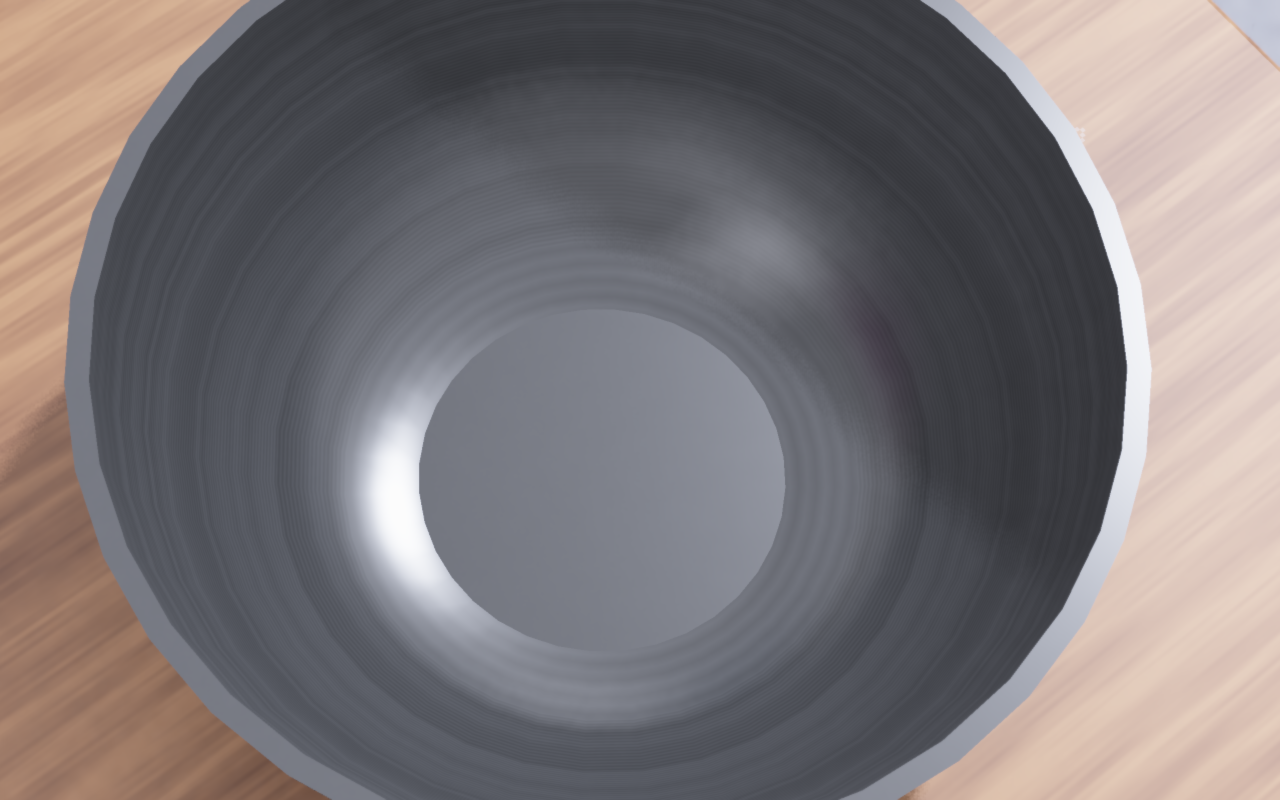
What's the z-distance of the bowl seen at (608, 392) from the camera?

34.2 centimeters

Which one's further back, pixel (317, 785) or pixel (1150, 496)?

Pixel (1150, 496)

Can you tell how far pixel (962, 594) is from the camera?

31.2 centimeters

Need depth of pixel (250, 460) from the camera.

32.1 centimeters

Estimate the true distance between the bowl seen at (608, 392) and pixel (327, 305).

4.3 centimeters

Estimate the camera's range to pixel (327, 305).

33.5 centimeters

